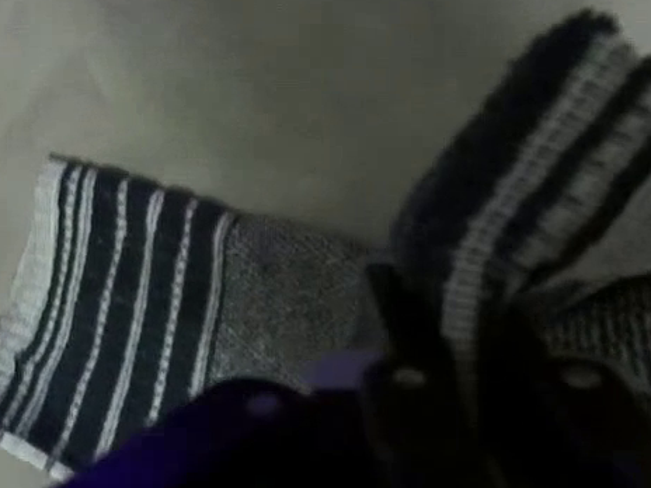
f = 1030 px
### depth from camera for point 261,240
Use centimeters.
46.0

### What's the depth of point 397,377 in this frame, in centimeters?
12.8

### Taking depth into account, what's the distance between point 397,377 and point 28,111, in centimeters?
43.3

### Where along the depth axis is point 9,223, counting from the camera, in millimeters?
525

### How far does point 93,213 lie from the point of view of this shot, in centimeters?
49.8

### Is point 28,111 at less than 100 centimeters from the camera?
yep

